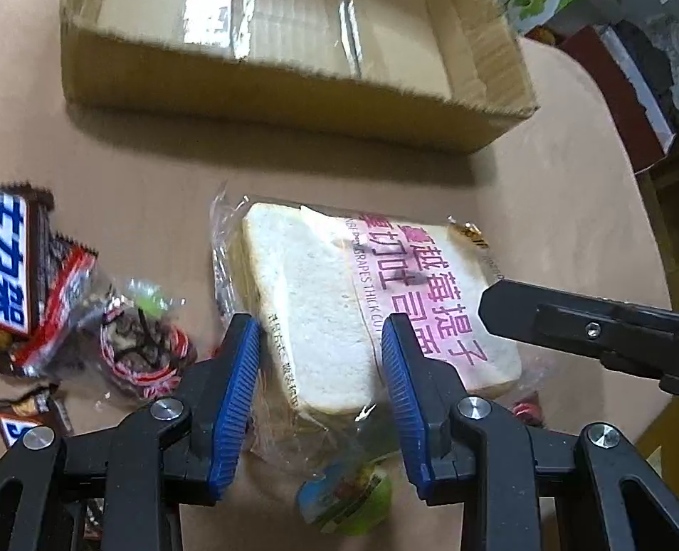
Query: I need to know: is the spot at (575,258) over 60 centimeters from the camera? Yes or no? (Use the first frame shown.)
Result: no
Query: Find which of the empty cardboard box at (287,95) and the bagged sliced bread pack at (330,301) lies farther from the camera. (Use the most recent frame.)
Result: the empty cardboard box
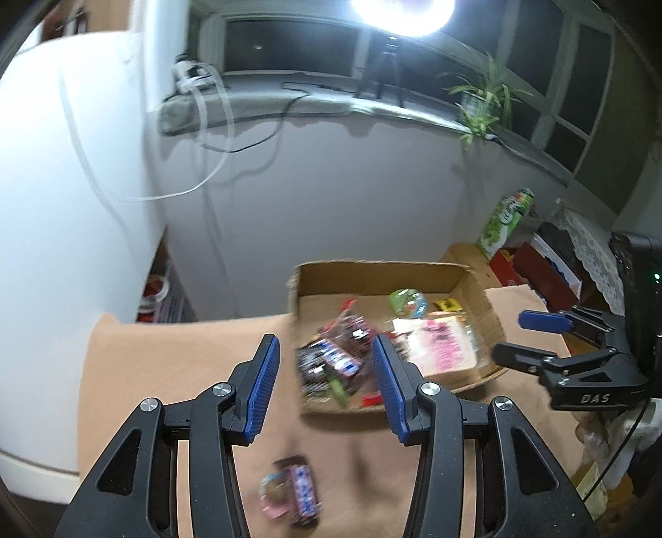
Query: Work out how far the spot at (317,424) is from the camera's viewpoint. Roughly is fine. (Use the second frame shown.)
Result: about 23 centimeters
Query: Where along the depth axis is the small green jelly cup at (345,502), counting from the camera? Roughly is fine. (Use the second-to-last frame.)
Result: about 17 centimeters
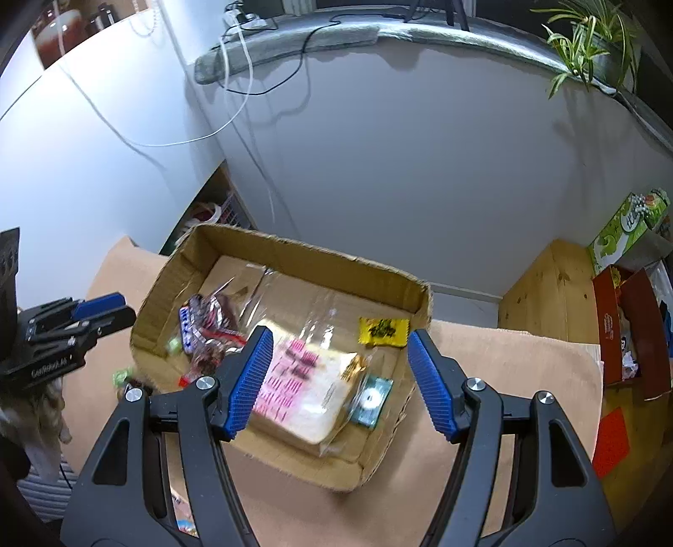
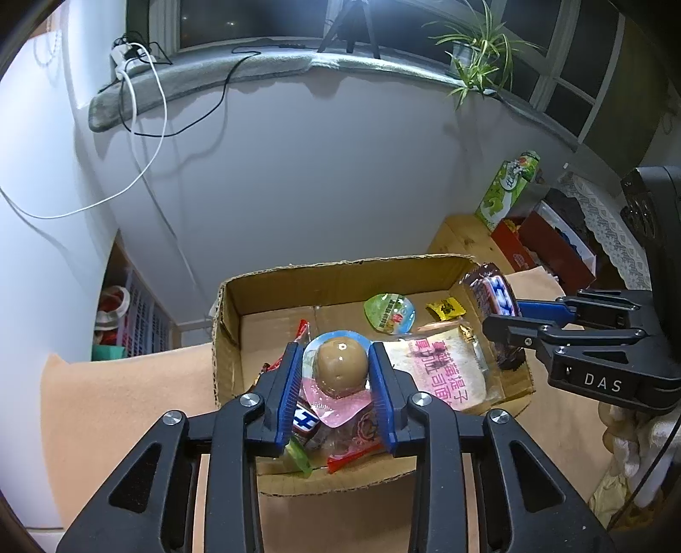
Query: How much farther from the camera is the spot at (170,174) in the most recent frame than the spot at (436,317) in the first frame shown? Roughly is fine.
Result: 28 centimeters
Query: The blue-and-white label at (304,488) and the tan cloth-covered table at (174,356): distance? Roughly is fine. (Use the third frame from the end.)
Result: about 20 centimeters
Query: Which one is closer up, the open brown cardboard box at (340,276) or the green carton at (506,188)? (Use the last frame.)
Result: the open brown cardboard box
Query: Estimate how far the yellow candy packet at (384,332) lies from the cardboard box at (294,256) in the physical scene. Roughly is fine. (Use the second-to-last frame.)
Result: about 11 centimeters
